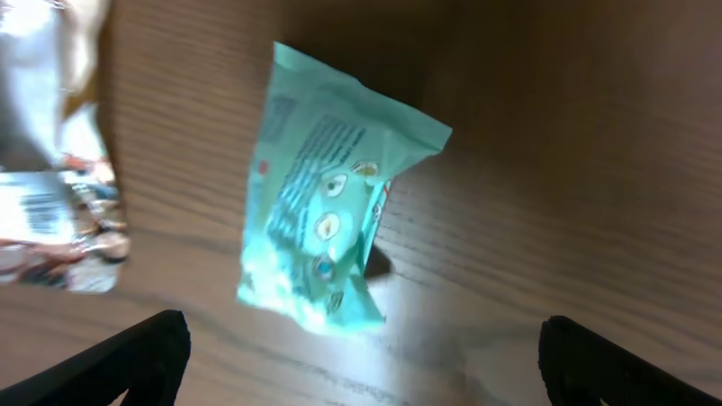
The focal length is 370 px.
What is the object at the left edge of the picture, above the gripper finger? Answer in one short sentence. It is a shiny, silvery wrapper or packet with a barcode, only partly in view.
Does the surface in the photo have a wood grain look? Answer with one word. Yes
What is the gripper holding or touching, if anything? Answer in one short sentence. The gripper isn't holding anything; its fingers are open.
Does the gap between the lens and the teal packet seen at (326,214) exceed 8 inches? no
